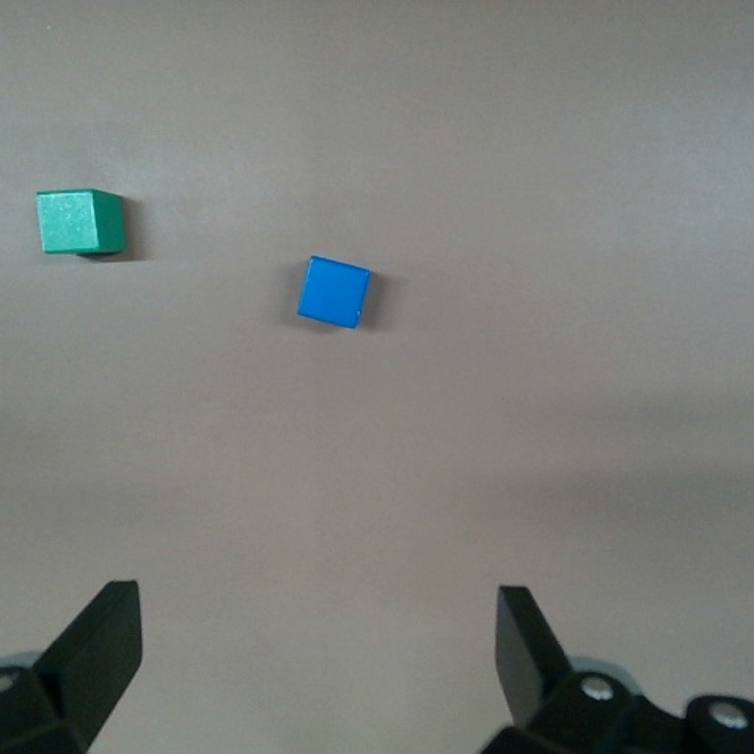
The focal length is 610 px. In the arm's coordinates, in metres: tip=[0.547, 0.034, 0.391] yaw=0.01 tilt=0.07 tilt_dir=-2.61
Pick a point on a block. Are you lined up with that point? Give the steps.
Block: at (335, 286)
Spot straight below the gripper: (376, 379)
Gap right in the image ≈ -0.029 m
Gap up in the image ≈ 0.083 m
Image right, in the arm's axes = (cos(yaw), sin(yaw)) = (cos(0.01), sin(0.01)) = (1.000, 0.010)
Image up, in the arm's axes = (-sin(yaw), cos(yaw)) = (-0.010, 1.000)
Move = gap right × image right + gap up × image up = -0.029 × (1.000, 0.010) + 0.083 × (-0.010, 1.000) = (-0.030, 0.083) m
Goal = tip + move = (0.547, 0.034) + (-0.030, 0.083) = (0.517, 0.117) m
Length of the move = √((-0.030)² + 0.083²) = 0.088 m
Lined up (within 0.02 m)? 0.088 ≥ 0.02, so no
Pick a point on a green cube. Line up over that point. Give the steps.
Green cube: at (80, 219)
Spot straight below the gripper: (376, 379)
Gap right in the image ≈ -0.239 m
Gap up in the image ≈ 0.141 m
Image right, in the arm's axes = (cos(yaw), sin(yaw)) = (cos(0.01), sin(0.01)) = (1.000, 0.010)
Image up, in the arm's axes = (-sin(yaw), cos(yaw)) = (-0.010, 1.000)
Move = gap right × image right + gap up × image up = -0.239 × (1.000, 0.010) + 0.141 × (-0.010, 1.000) = (-0.240, 0.139) m
Goal = tip + move = (0.547, 0.034) + (-0.240, 0.139) = (0.307, 0.173) m
Length of the move = √((-0.240)² + 0.139²) = 0.277 m
Lined up to begin with (within 0.02 m)? 0.277 ≥ 0.02, so no
